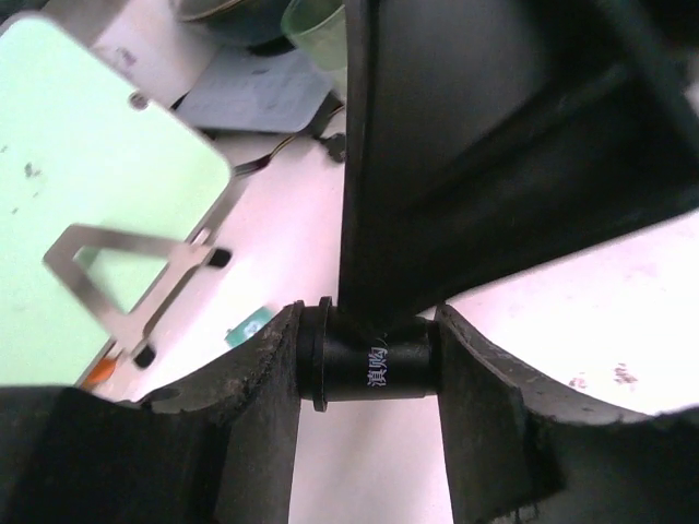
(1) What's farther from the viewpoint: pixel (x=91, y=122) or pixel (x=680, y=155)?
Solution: pixel (x=91, y=122)
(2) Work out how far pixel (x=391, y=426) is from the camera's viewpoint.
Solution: 30.2 centimeters
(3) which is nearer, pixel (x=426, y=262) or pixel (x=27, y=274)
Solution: pixel (x=426, y=262)
